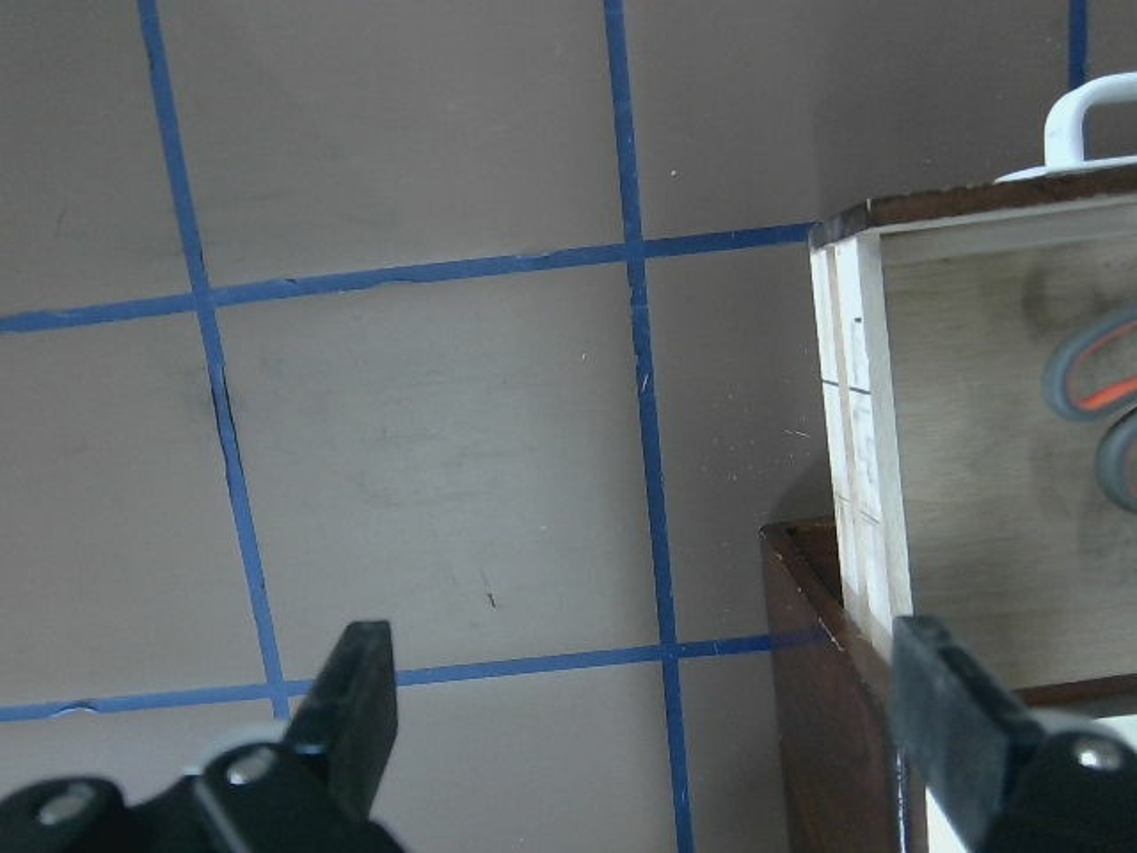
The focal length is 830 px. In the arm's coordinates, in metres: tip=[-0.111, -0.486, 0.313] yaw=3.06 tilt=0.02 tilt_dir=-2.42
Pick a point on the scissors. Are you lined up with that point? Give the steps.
Scissors: at (1056, 395)
Going straight down, the gripper lands at: (607, 388)
Gap right in the image ~ 0.181 m
Gap up in the image ~ 0.012 m
Image right, in the arm's axes = (cos(yaw), sin(yaw)) = (cos(3.06), sin(3.06)) = (-0.997, 0.082)
Image up, in the arm's axes = (-sin(yaw), cos(yaw)) = (-0.082, -0.997)
Move = gap right * image right + gap up * image up = 0.181 * (-0.997, 0.082) + 0.012 * (-0.082, -0.997) = (-0.181, 0.003) m
Target = tip + move = (-0.111, -0.486) + (-0.181, 0.003) = (-0.292, -0.483) m
Length of the move = sqrt((-0.181)**2 + 0.003**2) = 0.181 m
Lined up (within 0.02 m)? 0.181 >= 0.02, so no
